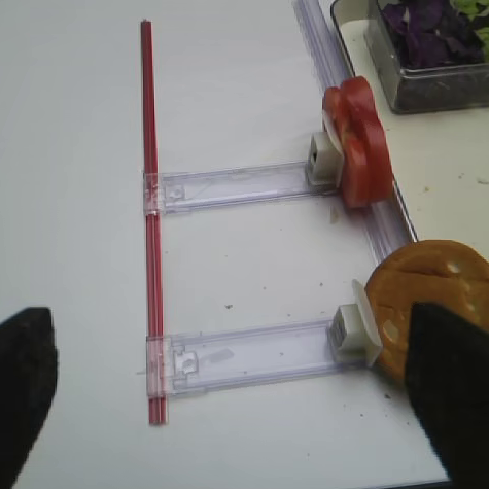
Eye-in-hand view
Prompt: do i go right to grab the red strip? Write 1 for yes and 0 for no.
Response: 0

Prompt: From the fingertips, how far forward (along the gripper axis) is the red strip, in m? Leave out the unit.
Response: 0.257

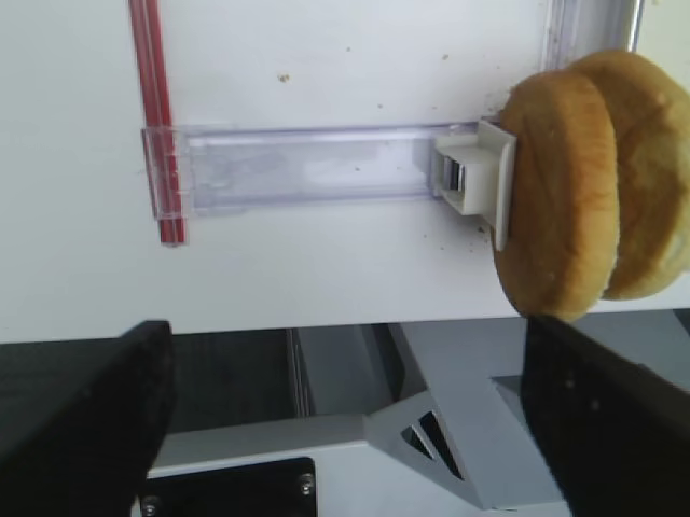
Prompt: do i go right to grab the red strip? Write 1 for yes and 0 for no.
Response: 0

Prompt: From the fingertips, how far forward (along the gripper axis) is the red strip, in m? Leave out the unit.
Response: 0.117

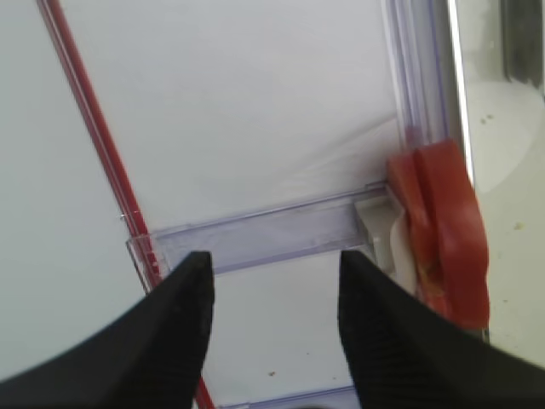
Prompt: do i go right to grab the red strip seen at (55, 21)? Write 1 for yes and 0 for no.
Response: 0

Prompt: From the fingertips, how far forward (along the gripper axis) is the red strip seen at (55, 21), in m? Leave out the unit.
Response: 0.122

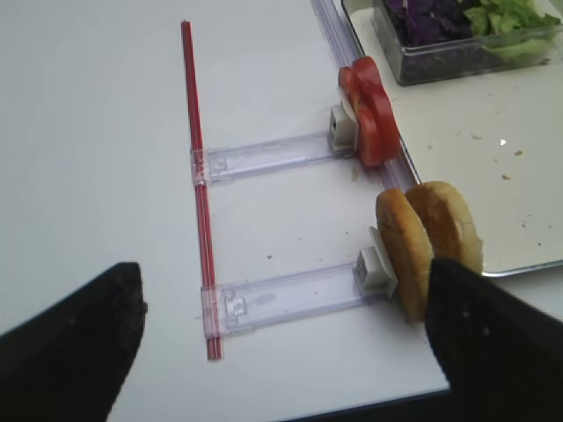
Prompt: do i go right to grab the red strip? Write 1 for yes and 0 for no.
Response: 0

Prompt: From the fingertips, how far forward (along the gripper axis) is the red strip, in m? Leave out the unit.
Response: 0.233

